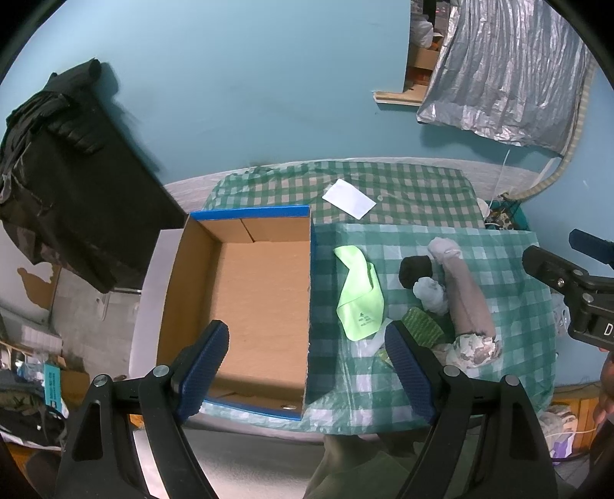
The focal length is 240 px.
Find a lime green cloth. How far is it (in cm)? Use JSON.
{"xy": [358, 298], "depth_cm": 39.6}
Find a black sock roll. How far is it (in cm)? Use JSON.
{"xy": [415, 271], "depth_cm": 36.4}
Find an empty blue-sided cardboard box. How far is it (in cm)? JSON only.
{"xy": [245, 291], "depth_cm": 42.8}
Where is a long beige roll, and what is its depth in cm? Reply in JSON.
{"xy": [467, 293], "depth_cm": 32.0}
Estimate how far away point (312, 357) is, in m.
0.37
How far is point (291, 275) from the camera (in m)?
0.43
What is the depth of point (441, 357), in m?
0.30
